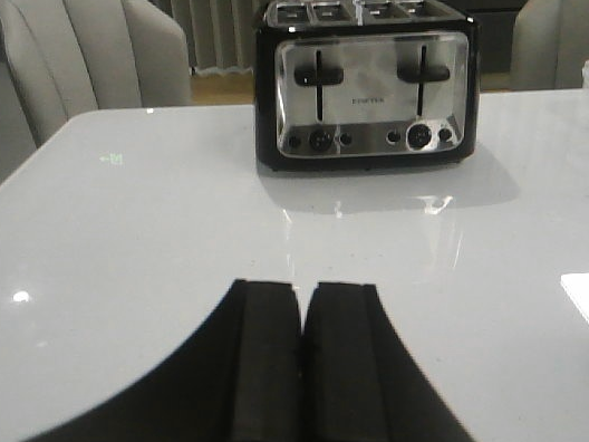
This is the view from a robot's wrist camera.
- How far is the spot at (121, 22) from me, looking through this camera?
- About 153 centimeters
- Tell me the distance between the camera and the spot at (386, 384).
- About 8 centimeters
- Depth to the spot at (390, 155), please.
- About 63 centimeters
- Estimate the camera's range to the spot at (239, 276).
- About 48 centimeters
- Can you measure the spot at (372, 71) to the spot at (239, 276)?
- About 28 centimeters
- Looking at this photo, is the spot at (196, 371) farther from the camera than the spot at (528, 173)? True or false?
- False
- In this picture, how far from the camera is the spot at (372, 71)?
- About 60 centimeters
